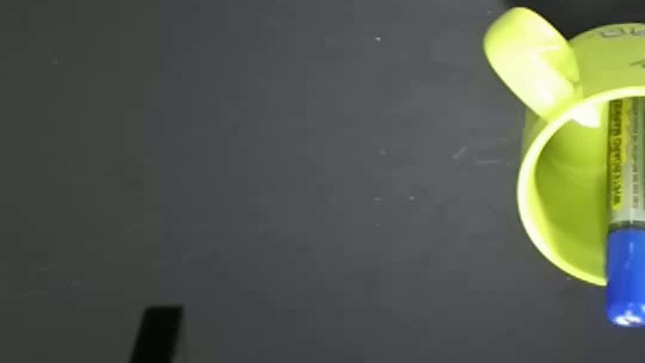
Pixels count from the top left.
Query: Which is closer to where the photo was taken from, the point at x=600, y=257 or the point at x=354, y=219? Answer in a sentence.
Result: The point at x=600, y=257 is closest.
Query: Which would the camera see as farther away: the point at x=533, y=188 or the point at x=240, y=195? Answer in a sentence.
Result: The point at x=240, y=195 is deeper.
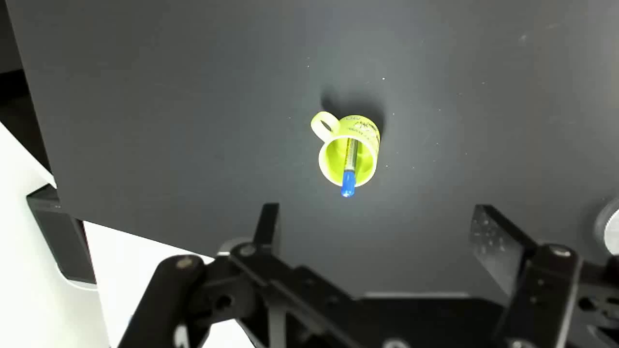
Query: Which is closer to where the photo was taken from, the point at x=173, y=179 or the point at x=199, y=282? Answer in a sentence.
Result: The point at x=199, y=282 is closest.
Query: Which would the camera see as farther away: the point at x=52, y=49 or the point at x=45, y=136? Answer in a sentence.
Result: The point at x=45, y=136 is deeper.
